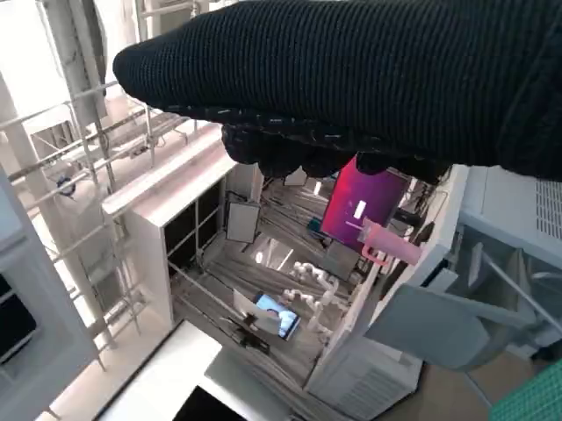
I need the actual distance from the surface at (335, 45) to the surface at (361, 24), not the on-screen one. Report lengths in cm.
0.6 centimeters
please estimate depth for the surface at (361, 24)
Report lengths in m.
0.063 meters
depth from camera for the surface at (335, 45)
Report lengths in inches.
2.6 inches
